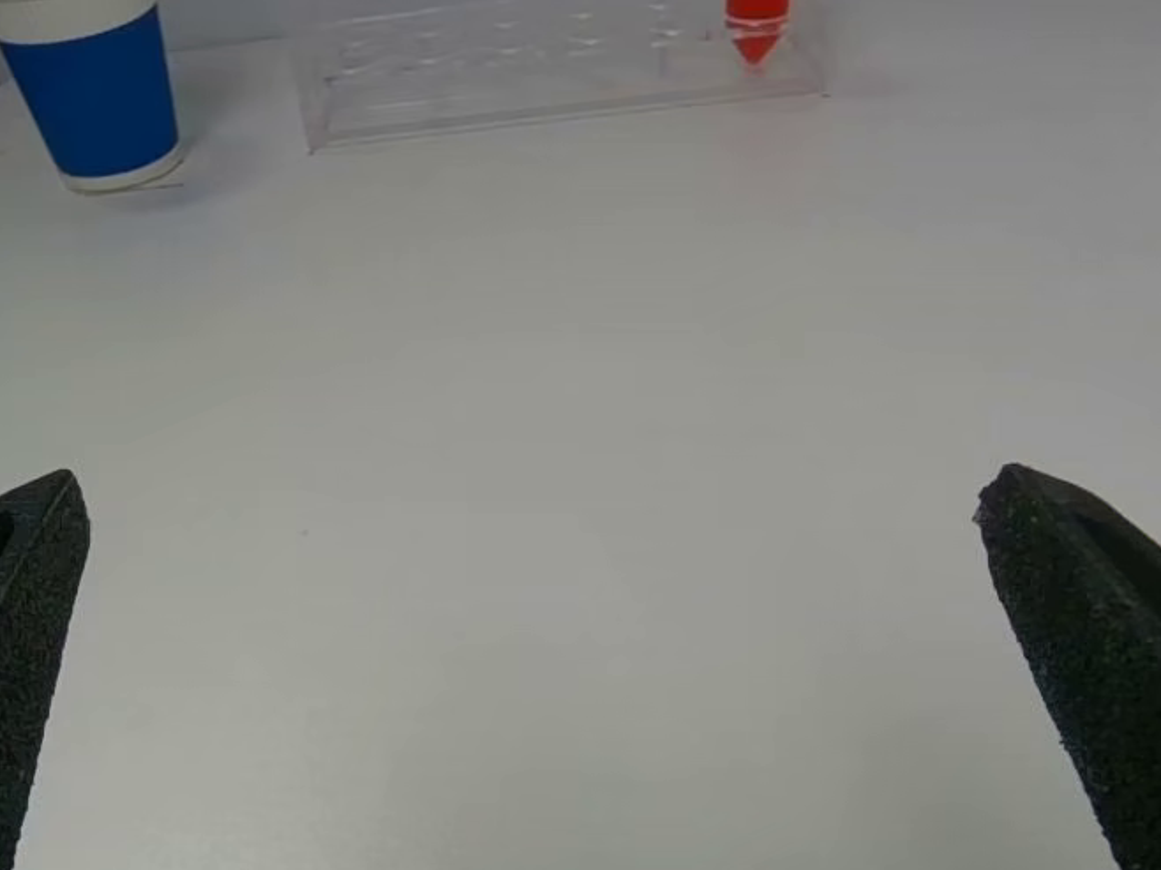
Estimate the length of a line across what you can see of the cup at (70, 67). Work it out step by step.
Real span ~ 6.7 cm
Edges: (13, 77), (164, 53)
Span in the image = sqrt((164 - 13)**2 + (77 - 53)**2) = 153 px
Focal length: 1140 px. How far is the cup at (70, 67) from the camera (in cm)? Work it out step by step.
Distance = focal length * real span / span in the image = 1140 * 6.7 / 153 = 49.9 cm
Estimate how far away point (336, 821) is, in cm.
25.4
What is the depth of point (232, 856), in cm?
25.0
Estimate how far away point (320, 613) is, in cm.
30.3
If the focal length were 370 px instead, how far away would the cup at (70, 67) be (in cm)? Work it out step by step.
Distance = focal length * real span / span in the image = 370 * 6.7 / 153 = 16.2 cm
